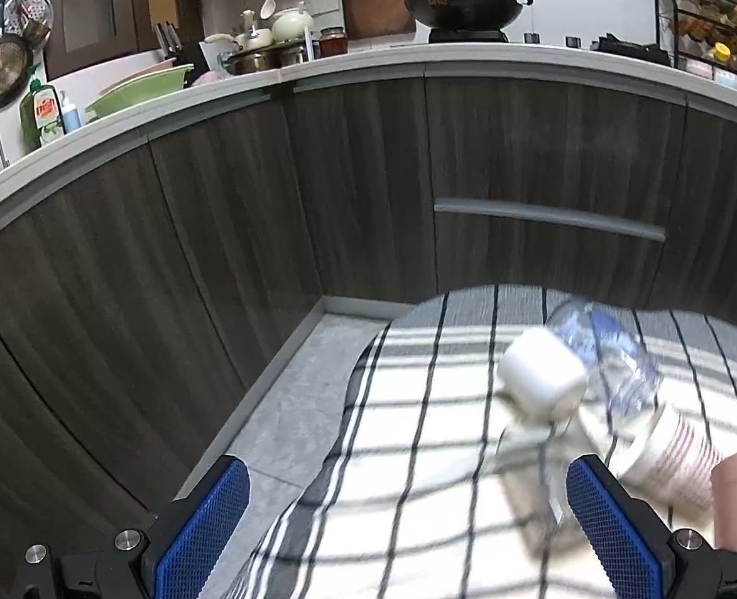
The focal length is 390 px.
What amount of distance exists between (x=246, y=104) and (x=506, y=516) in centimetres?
95.1

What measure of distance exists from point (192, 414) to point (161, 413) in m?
0.098

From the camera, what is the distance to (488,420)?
0.327 m

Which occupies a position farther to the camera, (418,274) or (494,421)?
(418,274)

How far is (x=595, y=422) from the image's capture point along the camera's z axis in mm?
302

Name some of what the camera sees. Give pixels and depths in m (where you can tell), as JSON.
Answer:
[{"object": "white mug", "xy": [545, 379], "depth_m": 0.291}, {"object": "blue label", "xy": [608, 357], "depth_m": 0.292}, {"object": "white counter", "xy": [349, 62], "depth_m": 0.801}, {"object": "clear glass", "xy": [529, 481]}]

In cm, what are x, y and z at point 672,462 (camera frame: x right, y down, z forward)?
(22.1, 11.3, 19.8)

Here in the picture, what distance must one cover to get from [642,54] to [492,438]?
103.5cm

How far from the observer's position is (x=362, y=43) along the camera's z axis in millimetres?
1252

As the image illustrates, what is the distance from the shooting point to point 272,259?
3.363 feet

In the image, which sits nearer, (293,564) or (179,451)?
(293,564)

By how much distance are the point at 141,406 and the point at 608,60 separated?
116.7 cm

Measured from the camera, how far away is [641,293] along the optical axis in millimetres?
831

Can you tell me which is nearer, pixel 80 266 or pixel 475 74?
pixel 80 266

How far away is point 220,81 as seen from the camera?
0.702 m

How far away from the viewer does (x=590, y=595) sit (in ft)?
0.580

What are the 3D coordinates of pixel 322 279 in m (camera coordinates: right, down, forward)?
(-0.150, -0.067, 1.262)

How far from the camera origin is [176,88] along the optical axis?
914 mm
